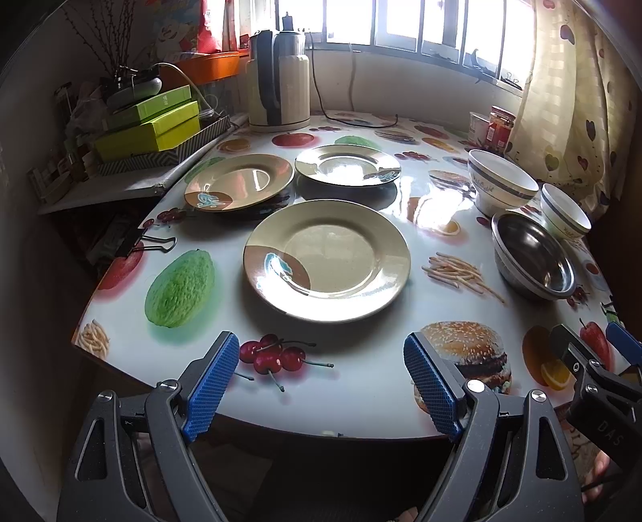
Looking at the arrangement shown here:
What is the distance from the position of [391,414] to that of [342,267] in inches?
5.06

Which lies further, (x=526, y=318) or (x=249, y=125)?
(x=249, y=125)

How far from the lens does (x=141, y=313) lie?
0.184m

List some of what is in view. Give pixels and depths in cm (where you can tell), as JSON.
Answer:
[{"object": "kettle", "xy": [279, 80]}, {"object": "table", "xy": [361, 386], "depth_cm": 15.1}]

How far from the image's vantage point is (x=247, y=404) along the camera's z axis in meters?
0.142

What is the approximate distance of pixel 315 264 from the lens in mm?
218

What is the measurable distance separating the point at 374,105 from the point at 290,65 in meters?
0.350

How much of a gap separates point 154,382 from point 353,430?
15.0cm

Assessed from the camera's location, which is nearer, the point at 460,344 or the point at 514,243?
the point at 460,344

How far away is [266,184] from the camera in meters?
0.301

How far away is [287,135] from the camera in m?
0.450

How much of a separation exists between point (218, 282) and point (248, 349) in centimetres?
7.3

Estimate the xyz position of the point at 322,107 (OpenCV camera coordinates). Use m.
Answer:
(0.011, -0.497, 0.641)

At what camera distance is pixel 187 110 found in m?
0.401

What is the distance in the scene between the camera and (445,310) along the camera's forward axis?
0.188 meters

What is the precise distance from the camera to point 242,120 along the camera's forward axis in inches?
23.76

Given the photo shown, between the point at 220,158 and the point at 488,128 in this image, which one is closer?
the point at 220,158

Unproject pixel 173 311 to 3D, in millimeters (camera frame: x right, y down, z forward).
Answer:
(-129, 37, 188)
